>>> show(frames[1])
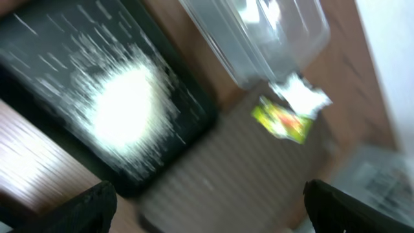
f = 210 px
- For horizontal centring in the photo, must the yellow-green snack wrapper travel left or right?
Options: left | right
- left
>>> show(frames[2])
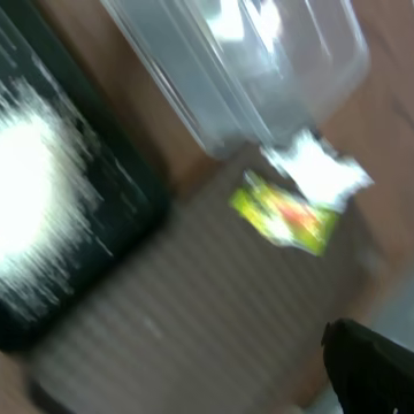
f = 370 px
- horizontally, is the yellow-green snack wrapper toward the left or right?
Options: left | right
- right
